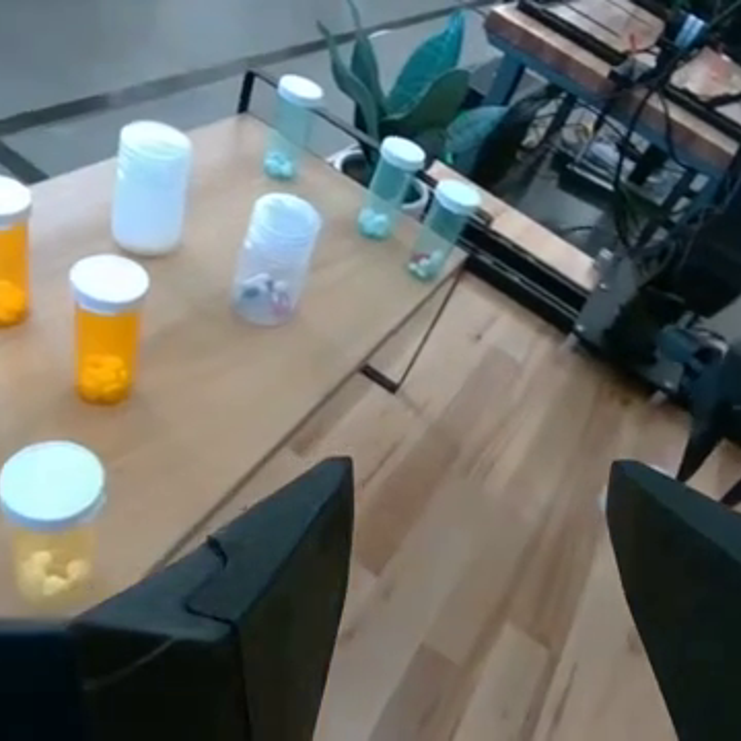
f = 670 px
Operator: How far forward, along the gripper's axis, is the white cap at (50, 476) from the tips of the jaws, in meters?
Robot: 0.067 m more.
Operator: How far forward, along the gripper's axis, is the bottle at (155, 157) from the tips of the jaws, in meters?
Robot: 0.239 m more.
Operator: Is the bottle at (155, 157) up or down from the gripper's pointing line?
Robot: To aim directly at the bottle at (155, 157), the end effector must shift, in its own frame, up.
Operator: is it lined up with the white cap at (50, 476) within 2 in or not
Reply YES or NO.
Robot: NO
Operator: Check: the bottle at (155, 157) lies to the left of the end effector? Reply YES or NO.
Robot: YES
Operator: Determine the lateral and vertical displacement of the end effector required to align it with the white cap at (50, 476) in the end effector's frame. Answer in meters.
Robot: It's 0.117 m left and 0.034 m down in the gripper's frame.
